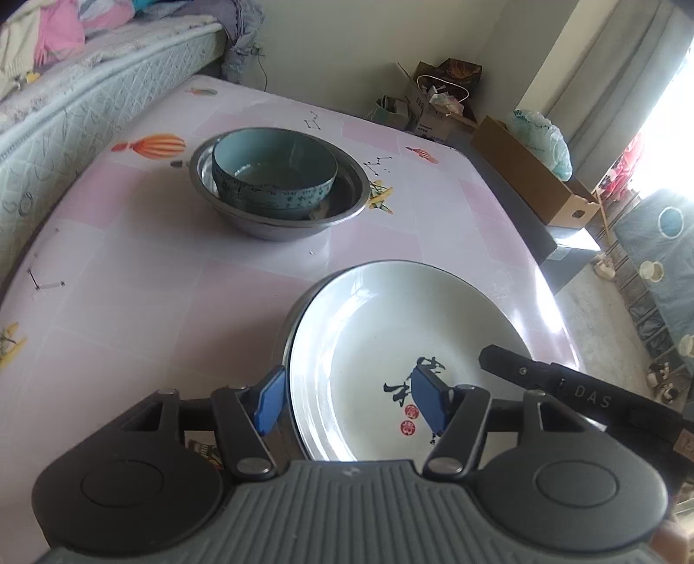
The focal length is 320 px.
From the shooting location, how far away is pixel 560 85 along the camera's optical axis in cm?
98.2

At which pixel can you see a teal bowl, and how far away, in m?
(273, 174), 0.304 m

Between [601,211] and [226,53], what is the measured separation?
2696 mm

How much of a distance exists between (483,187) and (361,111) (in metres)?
1.465

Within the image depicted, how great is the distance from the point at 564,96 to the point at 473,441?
63.29 inches

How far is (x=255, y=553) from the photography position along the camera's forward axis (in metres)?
0.037

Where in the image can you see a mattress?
[87,100]

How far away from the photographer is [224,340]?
0.211 m

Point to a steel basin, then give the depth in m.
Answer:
(278, 212), 0.250 m

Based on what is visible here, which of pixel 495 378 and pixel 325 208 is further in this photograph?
pixel 325 208

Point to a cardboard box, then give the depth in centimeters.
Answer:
(534, 174), 73.8 centimeters

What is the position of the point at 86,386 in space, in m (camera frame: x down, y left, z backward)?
(0.059, 0.171, -0.152)

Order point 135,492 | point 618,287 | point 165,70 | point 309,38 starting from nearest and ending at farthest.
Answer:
point 135,492
point 165,70
point 309,38
point 618,287

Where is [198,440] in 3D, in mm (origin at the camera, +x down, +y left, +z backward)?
(86, 91, -166)

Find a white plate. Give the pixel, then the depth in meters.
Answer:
(391, 334), 0.215 meters

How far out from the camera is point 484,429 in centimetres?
7.4

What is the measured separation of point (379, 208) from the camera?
1.204 feet

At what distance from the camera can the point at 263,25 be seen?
1.235 m

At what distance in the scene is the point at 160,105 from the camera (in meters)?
0.371

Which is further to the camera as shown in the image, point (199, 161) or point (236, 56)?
point (236, 56)

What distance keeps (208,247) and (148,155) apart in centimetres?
17.4

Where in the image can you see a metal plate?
[289, 323]

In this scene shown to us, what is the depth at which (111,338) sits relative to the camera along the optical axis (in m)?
0.178
